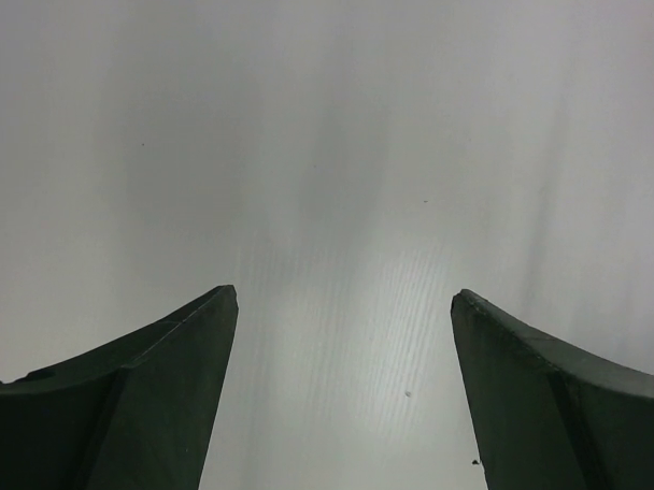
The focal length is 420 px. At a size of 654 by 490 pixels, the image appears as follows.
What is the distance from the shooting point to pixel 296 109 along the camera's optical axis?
26.2 cm

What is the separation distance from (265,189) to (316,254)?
0.05m

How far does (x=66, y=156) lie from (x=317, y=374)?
7.91 inches

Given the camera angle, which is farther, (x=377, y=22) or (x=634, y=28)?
(x=634, y=28)

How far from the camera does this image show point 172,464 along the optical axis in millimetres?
97

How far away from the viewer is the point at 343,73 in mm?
266

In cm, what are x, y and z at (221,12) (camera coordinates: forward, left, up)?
(24.7, 6.2, 13.7)

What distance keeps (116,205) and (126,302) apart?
5.7 centimetres

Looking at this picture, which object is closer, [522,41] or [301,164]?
[301,164]

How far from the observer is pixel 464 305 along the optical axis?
132mm

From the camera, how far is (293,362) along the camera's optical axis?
0.28m

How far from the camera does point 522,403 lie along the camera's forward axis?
0.09 meters

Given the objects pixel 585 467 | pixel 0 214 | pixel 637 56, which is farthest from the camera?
pixel 637 56

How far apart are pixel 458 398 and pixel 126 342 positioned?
0.899ft

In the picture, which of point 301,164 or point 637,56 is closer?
point 301,164

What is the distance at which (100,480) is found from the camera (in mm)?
72

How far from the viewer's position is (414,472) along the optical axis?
1.009 ft

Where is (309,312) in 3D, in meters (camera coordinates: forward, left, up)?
(0.277, 0.011, -0.044)

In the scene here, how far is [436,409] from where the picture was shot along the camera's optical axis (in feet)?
1.00

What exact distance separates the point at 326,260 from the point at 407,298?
0.06m

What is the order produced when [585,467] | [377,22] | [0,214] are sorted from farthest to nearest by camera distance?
[377,22] > [0,214] > [585,467]

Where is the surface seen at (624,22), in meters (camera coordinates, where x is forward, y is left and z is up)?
(0.308, -0.225, 0.169)

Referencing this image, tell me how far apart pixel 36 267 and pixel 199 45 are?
0.16 meters
